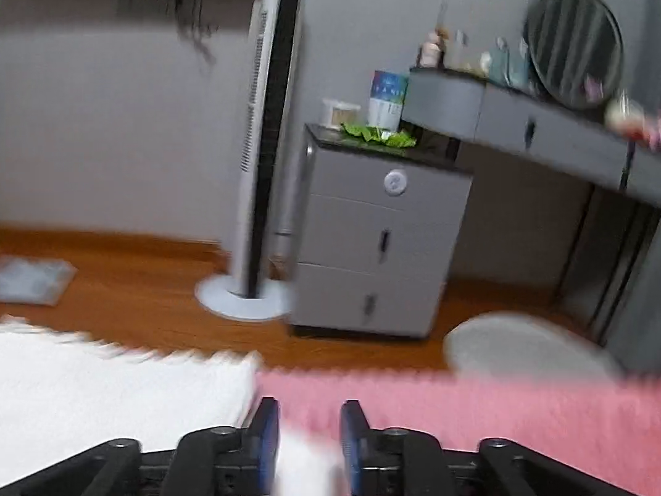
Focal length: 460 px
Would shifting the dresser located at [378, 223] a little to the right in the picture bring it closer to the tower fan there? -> no
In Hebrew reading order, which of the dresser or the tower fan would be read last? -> the tower fan
